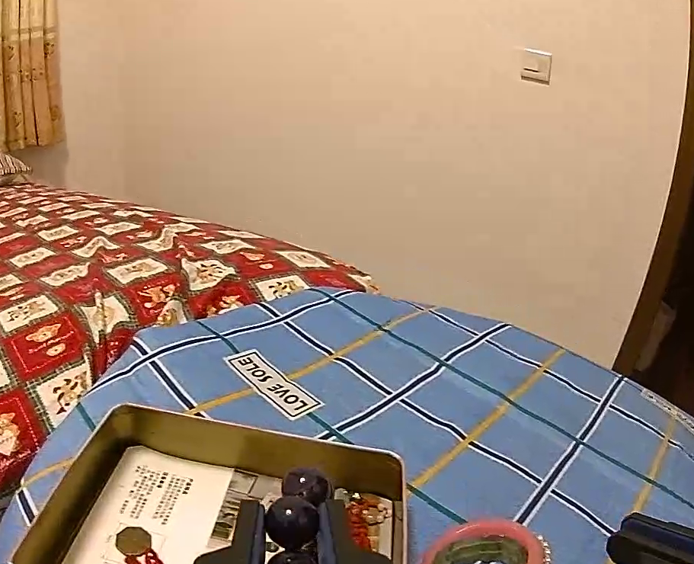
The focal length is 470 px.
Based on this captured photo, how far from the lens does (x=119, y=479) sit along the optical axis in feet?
0.873

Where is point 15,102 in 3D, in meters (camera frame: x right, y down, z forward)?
(-1.433, -0.934, 1.649)

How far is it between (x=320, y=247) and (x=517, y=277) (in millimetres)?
745

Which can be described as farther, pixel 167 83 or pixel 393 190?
pixel 167 83

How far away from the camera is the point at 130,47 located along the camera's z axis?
6.840 feet

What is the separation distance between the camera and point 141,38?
6.643 feet

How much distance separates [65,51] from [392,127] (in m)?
1.700

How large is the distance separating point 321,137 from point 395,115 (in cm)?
30.7

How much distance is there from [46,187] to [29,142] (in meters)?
0.567

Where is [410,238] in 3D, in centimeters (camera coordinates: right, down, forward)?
(21.4, -15.1, 156.7)

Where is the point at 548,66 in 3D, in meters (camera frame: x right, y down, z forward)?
(0.584, -0.648, 1.167)

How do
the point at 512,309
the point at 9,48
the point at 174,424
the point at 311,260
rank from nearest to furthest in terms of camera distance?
the point at 174,424, the point at 311,260, the point at 512,309, the point at 9,48

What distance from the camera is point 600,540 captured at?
273 mm

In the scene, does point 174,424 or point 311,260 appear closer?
point 174,424

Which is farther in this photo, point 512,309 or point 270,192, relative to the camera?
point 270,192

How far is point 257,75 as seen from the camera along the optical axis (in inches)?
68.06

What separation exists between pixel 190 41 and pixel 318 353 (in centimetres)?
195.3

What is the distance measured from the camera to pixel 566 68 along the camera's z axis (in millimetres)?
1139

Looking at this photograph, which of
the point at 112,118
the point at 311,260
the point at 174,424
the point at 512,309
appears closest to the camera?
the point at 174,424

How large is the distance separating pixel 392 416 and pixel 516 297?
3.715ft

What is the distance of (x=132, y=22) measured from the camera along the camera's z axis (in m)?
2.023

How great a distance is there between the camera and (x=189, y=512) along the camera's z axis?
0.259 metres

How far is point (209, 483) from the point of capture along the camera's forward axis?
0.284 m
